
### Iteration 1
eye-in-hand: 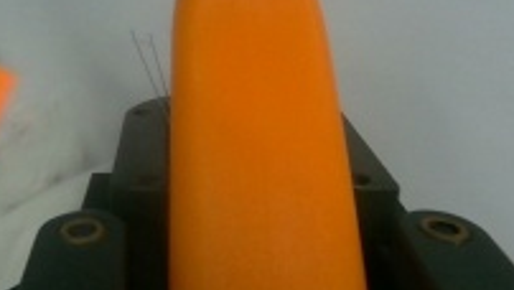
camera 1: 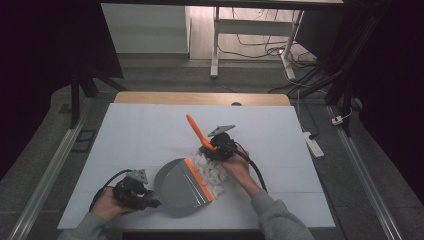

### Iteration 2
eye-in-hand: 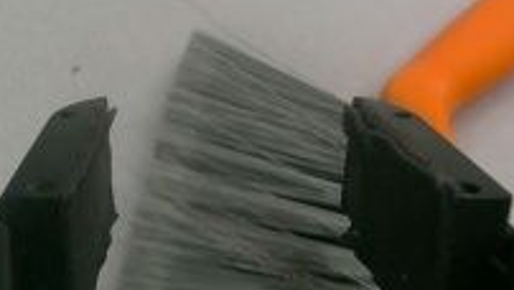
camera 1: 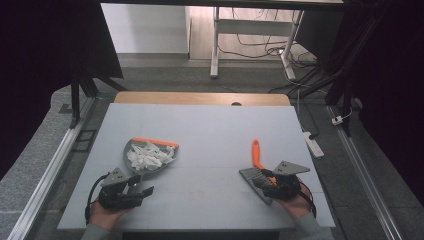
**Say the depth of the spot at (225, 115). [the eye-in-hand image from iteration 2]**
17.0 cm.

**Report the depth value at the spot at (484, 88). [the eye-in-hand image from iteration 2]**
18.0 cm.

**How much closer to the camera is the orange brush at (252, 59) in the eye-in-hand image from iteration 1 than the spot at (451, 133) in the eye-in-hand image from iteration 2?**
9.3 cm.

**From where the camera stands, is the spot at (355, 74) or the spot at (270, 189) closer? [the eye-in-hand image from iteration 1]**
The spot at (270, 189).

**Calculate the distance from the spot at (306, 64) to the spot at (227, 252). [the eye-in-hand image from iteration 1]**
2.9 cm.

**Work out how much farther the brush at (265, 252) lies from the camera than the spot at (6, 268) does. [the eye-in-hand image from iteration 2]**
9.0 cm.

